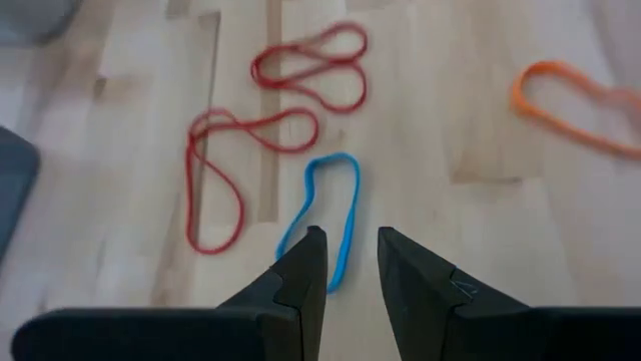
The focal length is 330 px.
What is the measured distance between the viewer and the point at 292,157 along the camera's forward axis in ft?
0.585

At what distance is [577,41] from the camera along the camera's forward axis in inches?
7.01

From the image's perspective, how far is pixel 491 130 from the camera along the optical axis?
0.548ft

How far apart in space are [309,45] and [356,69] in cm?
3.6

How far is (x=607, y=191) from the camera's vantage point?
149mm

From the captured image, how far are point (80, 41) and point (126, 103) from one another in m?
0.079

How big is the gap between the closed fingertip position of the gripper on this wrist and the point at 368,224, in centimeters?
5.2

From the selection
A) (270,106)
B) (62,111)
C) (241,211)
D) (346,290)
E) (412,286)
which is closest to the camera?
(412,286)

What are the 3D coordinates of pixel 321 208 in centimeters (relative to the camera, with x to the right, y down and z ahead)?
(-0.1, 1.3, 16.6)

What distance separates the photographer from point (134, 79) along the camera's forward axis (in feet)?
0.708

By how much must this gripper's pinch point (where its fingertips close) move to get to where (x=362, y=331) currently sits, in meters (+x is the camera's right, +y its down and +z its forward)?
(0.007, 0.047, 0.034)

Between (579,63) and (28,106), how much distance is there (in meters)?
0.345

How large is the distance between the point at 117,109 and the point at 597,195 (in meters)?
0.273

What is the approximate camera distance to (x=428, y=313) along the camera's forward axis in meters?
0.067

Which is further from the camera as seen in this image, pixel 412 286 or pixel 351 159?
pixel 351 159

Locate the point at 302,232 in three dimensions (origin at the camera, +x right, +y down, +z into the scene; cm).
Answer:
(-1.0, 2.4, 16.3)

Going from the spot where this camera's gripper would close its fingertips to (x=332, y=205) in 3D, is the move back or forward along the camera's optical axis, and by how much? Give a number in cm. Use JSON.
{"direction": "forward", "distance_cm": 5.6}

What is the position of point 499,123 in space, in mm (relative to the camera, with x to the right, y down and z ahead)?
(92, -31, 168)

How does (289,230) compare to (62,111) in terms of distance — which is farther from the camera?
(62,111)

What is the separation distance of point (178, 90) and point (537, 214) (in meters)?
0.214

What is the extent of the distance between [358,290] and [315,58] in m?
0.137

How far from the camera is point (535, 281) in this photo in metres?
0.140

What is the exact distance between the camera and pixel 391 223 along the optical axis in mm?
158

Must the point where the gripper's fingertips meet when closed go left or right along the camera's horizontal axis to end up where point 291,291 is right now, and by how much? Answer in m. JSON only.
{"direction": "left", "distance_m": 0.016}

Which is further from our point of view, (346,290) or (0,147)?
(0,147)

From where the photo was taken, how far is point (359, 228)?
160 millimetres

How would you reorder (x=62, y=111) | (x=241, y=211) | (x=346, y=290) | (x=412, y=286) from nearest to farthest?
(x=412, y=286)
(x=346, y=290)
(x=241, y=211)
(x=62, y=111)
